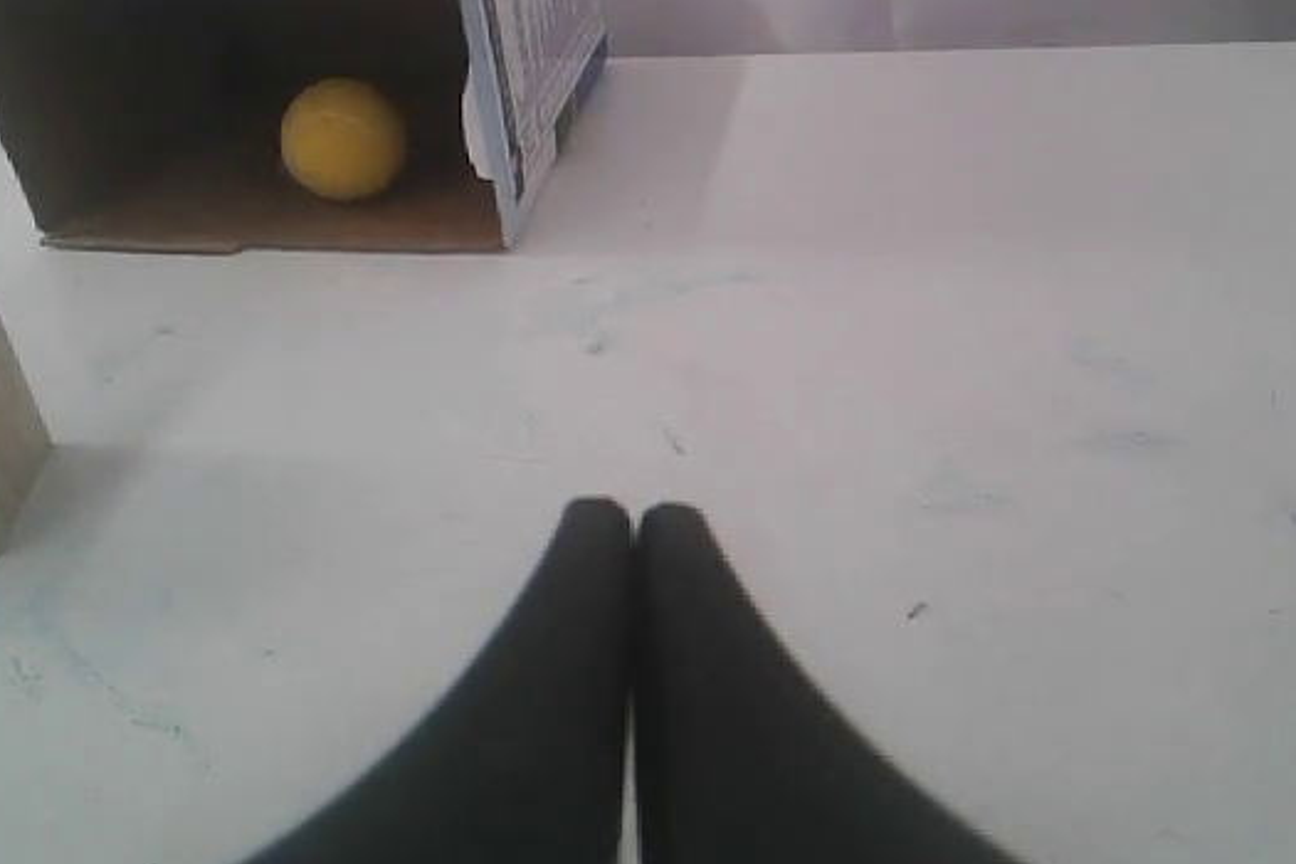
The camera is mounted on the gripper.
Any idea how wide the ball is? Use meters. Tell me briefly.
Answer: About 0.059 meters across.
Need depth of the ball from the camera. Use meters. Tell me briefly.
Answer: Roughly 0.585 meters.
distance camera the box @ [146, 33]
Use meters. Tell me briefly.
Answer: Approximately 0.661 meters.
